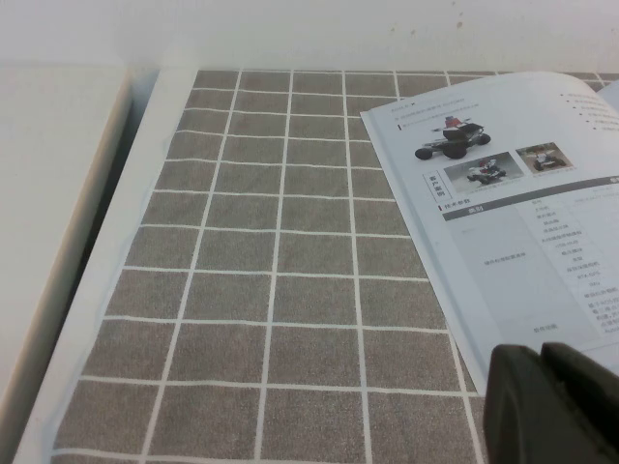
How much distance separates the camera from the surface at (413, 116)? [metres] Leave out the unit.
0.494

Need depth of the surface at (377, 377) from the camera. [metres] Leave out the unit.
0.287

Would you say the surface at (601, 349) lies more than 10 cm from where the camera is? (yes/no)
Yes

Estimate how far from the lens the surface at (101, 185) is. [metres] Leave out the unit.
0.431

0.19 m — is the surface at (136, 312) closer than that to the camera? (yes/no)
No

